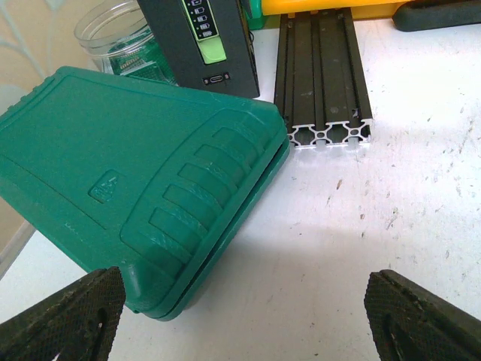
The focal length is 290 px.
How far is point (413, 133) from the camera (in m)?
0.177
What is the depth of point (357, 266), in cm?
14.0
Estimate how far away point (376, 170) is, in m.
0.169
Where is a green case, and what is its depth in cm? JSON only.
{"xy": [136, 189], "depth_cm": 14.0}
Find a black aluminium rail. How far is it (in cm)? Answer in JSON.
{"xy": [319, 68], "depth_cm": 20.8}
